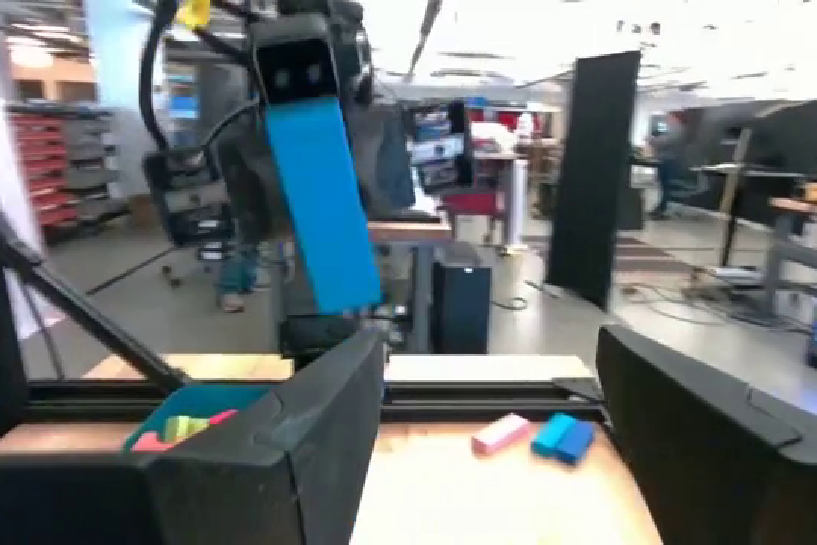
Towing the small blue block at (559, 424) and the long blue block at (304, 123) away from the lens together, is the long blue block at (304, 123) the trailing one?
yes
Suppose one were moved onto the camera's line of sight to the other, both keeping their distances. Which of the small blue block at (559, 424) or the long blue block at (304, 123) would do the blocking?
the long blue block
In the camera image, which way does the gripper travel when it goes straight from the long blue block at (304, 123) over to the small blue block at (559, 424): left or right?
right
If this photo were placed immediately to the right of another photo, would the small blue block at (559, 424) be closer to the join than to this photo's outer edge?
no
